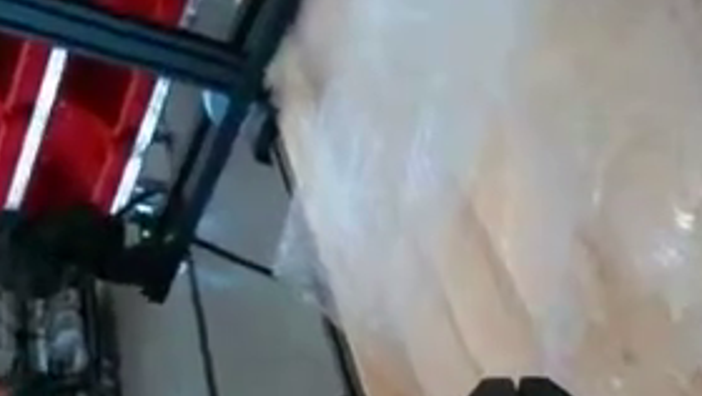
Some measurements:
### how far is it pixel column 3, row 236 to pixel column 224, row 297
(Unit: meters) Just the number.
2.32

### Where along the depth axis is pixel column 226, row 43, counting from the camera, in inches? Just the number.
29

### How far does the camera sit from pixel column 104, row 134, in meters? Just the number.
3.39

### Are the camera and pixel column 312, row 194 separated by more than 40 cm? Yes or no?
yes

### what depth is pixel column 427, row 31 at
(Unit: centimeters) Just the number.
50

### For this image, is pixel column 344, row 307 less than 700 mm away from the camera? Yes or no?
yes

